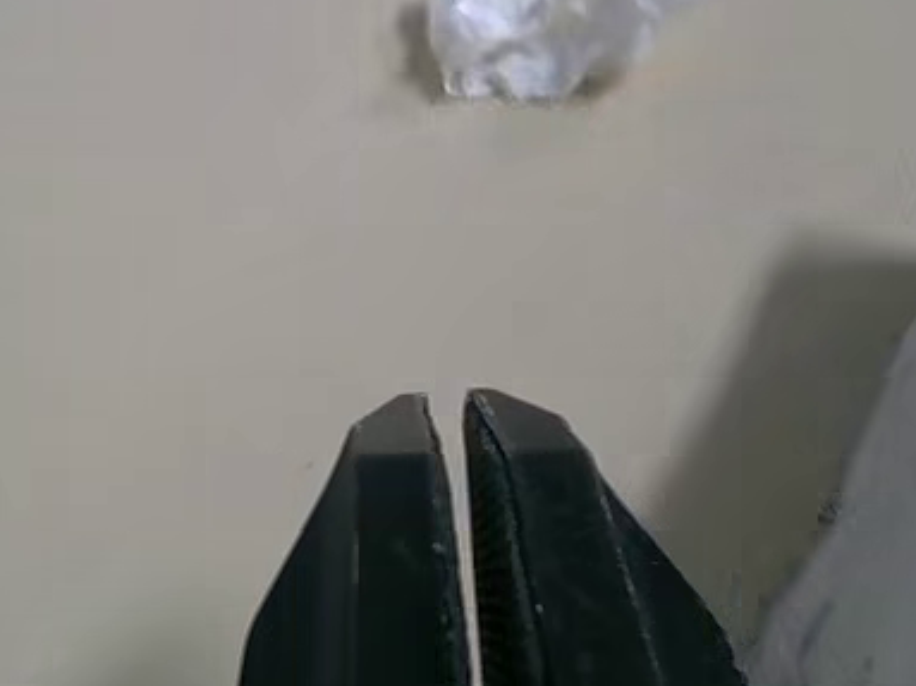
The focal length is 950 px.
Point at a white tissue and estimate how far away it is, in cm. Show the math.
Position in the image: (527, 29)
Opposite edges: (429, 39), (671, 11)
Apparent size = sqrt((671 - 429)^2 + (39 - 11)^2) = 244 px
Real size ≈ 7.2 cm
Depth = focal length * real size / apparent size = 950 * 7.2 / 244 = 28.0 cm
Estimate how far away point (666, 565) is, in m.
0.071
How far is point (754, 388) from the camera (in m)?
0.194
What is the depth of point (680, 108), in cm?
26.9
